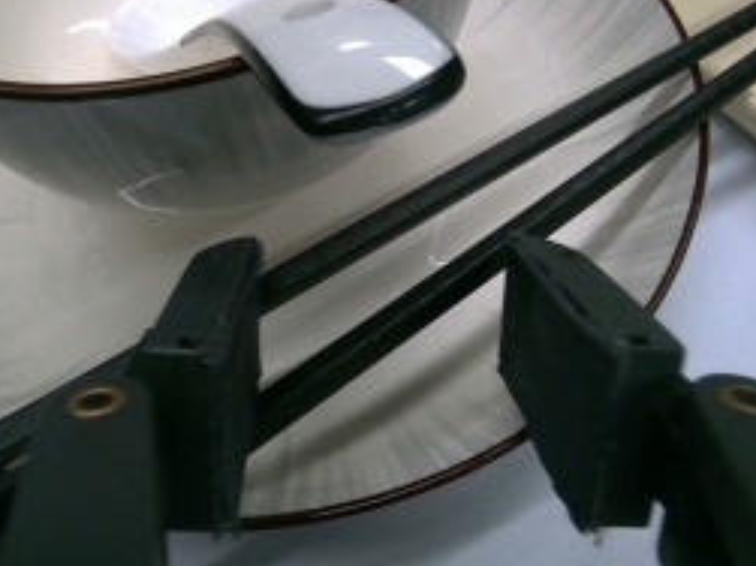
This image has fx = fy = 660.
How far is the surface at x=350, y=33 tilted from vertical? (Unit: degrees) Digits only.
76
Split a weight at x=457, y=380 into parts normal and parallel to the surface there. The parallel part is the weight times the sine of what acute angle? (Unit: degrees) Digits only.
47
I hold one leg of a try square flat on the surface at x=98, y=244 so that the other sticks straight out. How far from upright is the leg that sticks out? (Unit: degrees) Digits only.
4
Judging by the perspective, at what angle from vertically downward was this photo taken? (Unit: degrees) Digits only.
27
